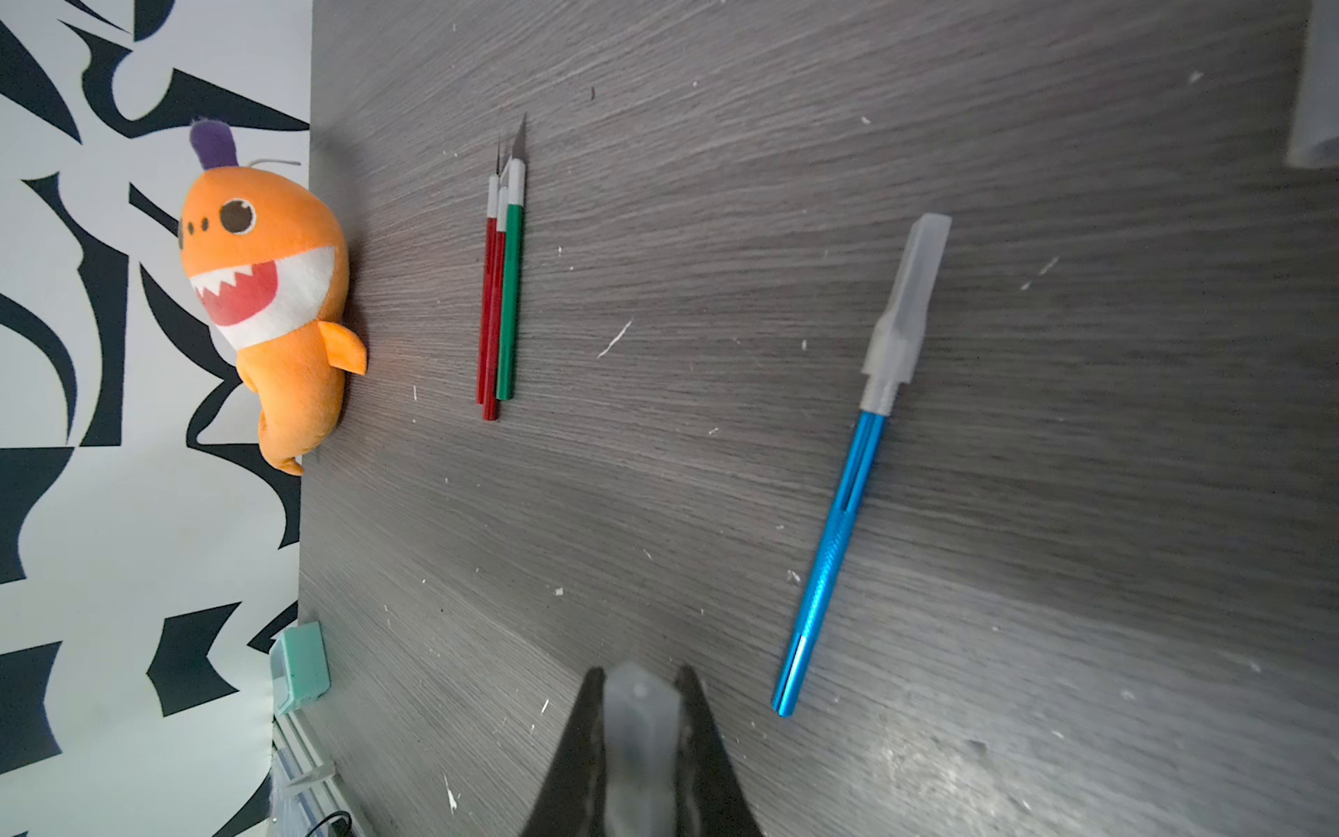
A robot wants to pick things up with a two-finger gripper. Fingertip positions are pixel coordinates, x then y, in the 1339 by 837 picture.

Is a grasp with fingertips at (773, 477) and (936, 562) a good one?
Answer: Yes

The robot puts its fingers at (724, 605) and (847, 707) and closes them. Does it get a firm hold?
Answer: No

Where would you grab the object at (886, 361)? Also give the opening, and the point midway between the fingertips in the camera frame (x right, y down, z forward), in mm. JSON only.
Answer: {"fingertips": [[807, 469], [907, 507]], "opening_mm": 30, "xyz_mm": [63, 18, 141]}

